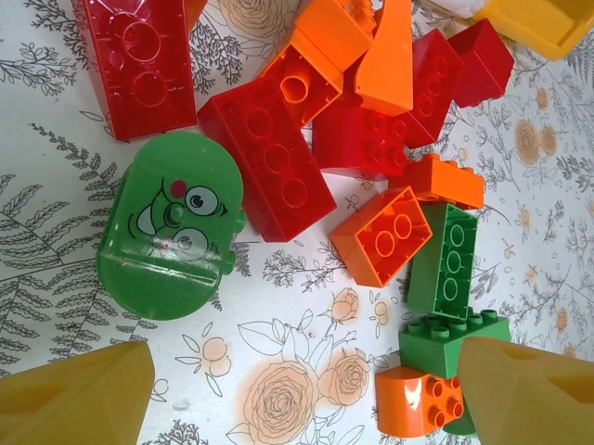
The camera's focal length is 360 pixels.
1. Figure out the depth difference between the spot at <572, 57> and the closer spot at <64, 196>
Use mm.
241
2. What depth does the camera see the spot at <391, 199> at? Use mm.
184
3. Estimate depth: the spot at <5, 227>. Use mm.
119
4. Compare the spot at <523, 106> with the spot at <538, 415>: which one is closer to the camera?
spot at <538, 415>
